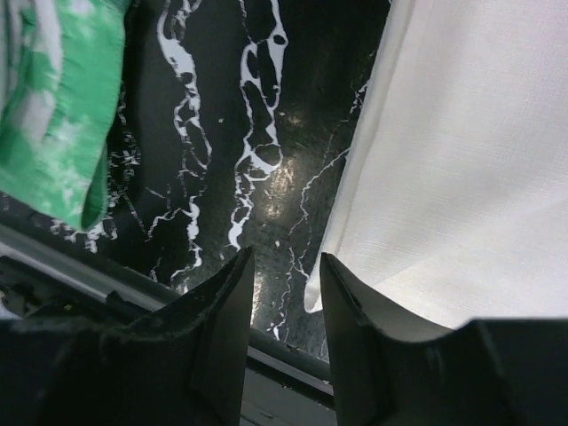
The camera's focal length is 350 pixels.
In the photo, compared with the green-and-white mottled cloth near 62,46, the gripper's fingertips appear lower.
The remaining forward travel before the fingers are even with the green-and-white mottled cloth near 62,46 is 0.130 m.
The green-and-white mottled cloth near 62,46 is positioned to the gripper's left.
